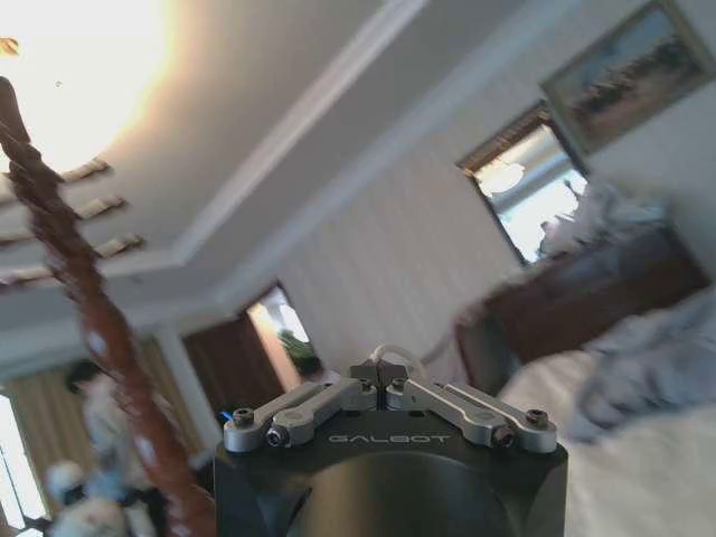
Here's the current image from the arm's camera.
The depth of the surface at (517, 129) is 121.2 inches.
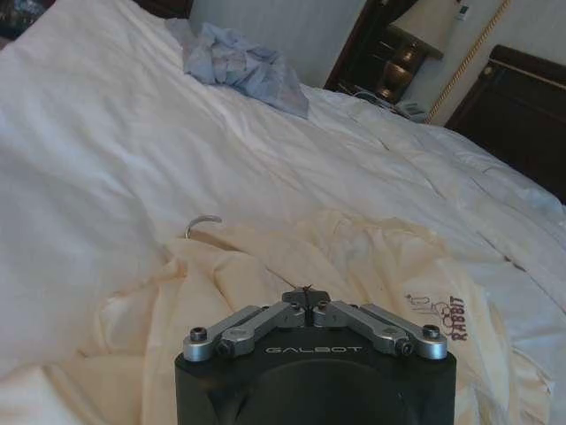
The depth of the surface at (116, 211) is 14.8 inches.
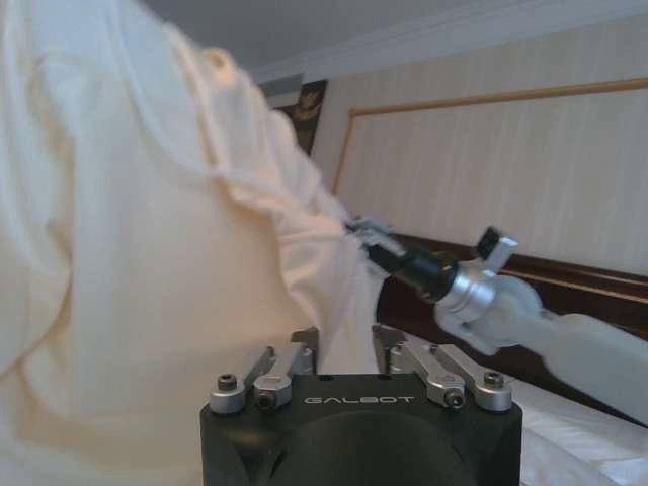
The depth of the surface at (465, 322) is 20.7 inches.
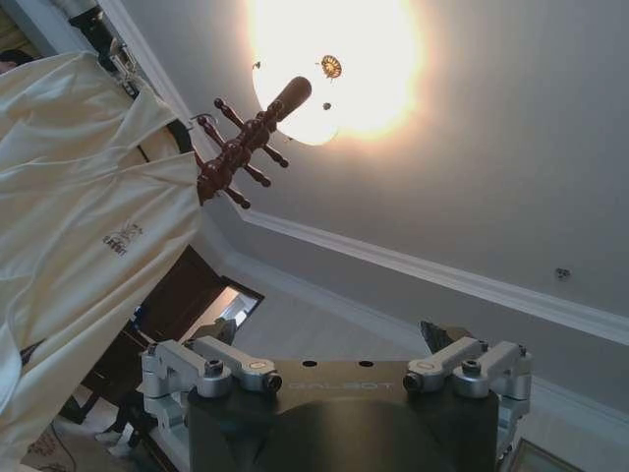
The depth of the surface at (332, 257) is 144.7 inches.
